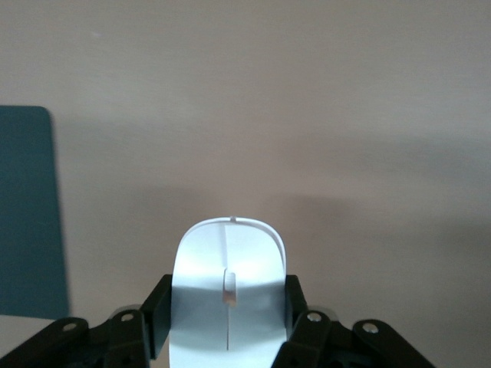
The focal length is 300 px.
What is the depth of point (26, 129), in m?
0.259
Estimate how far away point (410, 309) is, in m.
0.257
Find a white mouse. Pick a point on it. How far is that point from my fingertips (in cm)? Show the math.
Where the fingertips would meet: at (229, 299), depth ≈ 16.4 cm
White mouse: at (227, 312), depth ≈ 13.8 cm
Ahead = object depth − fingertip depth = 13.8 − 16.4 = -2.6 cm
Right of the fingertips ≈ 0.1 cm
Down from the fingertips ≈ -0.4 cm
Total distance = √(ahead² + right² + down²) = √((-2.6)² + 0.1² + (-0.4)²) = 2.6 cm
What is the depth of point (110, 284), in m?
0.280
